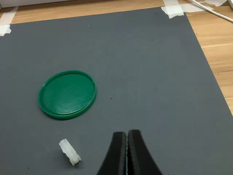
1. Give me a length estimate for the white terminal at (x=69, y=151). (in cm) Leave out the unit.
3.2
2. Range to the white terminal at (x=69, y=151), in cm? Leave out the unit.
25.7
